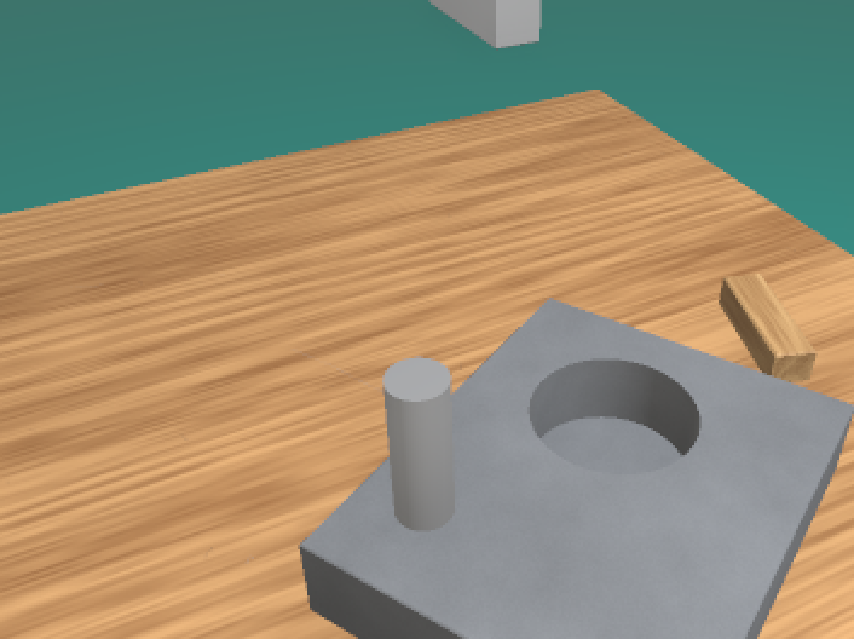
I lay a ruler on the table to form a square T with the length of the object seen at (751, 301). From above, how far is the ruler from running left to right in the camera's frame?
about 4°

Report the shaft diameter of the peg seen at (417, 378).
about 17 millimeters

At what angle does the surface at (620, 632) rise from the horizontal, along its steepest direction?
about 0°

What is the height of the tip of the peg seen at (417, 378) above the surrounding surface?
about 47 millimeters

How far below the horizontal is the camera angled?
about 36°

